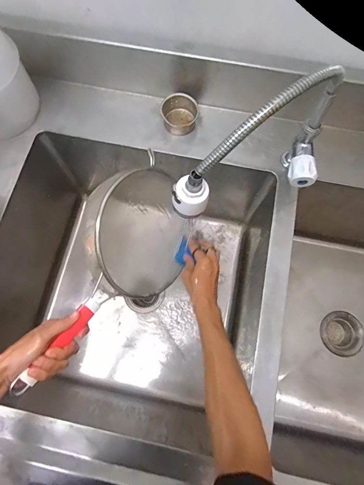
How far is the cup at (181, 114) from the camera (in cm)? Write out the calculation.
Edge pixels: (179, 93), (179, 136)
Actual span ≈ 8.7 cm
Span in the image = 136 - 93 = 43 px
Focal length ≈ 300 px
Distance = focal length × actual span / span in the image = 300 × 8.7 / 43 = 60.7 cm
